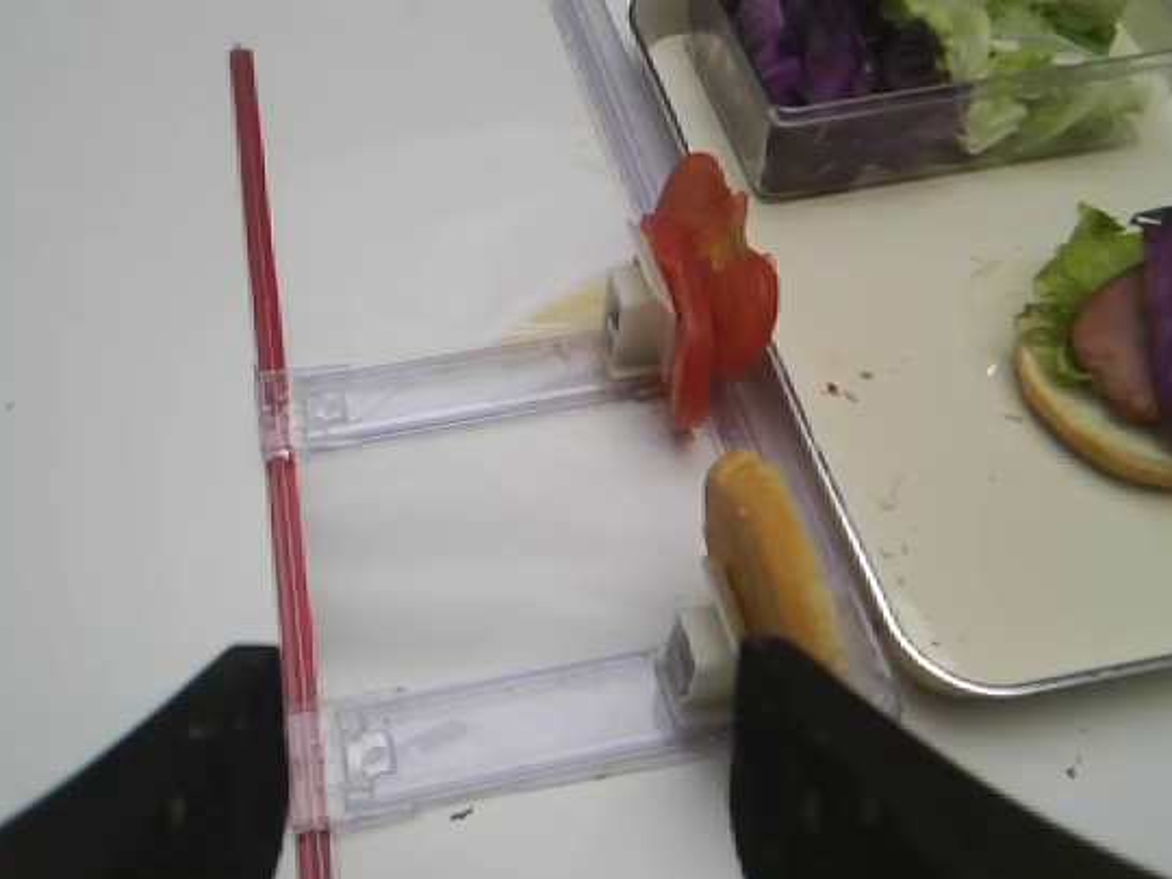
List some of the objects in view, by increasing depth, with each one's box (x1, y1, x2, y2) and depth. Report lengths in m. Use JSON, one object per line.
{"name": "white plastic block", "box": [660, 606, 738, 723], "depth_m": 0.302}
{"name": "clear plastic rail", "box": [263, 0, 901, 833], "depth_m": 0.332}
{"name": "red tomato slice", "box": [642, 215, 716, 434], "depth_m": 0.361}
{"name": "red tomato slice", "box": [655, 152, 779, 380], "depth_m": 0.366}
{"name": "white plastic block", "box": [603, 263, 675, 375], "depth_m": 0.382}
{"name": "green lettuce", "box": [1016, 204, 1144, 386], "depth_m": 0.406}
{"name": "purple cabbage", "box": [792, 0, 877, 104], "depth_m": 0.464}
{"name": "purple cabbage", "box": [877, 20, 946, 93], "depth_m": 0.468}
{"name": "green lettuce", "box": [964, 0, 1146, 154], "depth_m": 0.480}

